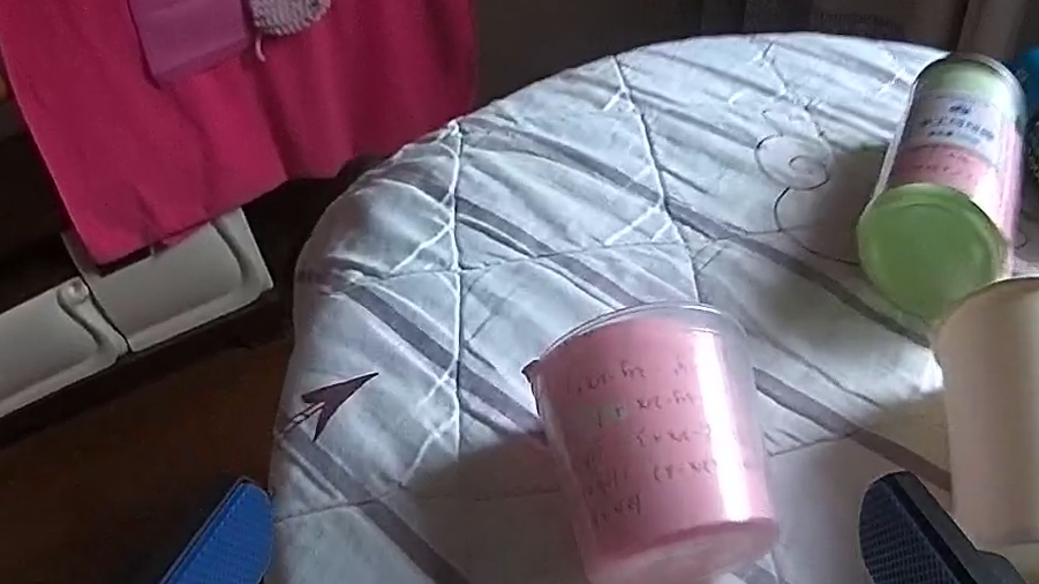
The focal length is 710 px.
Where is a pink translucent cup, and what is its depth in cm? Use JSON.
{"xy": [644, 397], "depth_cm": 18.8}
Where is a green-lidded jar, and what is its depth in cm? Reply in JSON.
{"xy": [938, 225], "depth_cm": 24.6}
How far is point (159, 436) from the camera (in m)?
1.061
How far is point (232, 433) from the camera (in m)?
1.080
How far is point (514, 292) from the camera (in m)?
0.291
